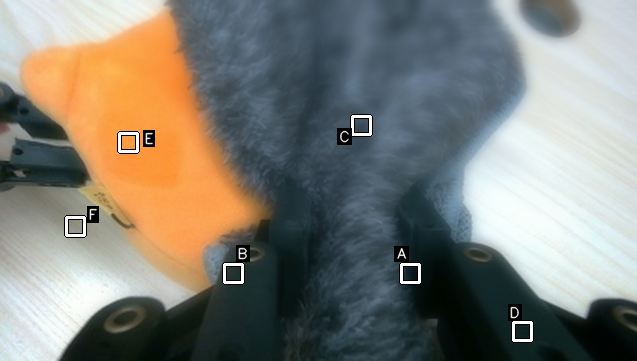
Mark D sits 5cm from the camera.
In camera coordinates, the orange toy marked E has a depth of 10cm.
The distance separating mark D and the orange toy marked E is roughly 11cm.
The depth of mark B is 6cm.
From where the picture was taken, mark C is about 9cm away.
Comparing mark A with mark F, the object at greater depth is mark F.
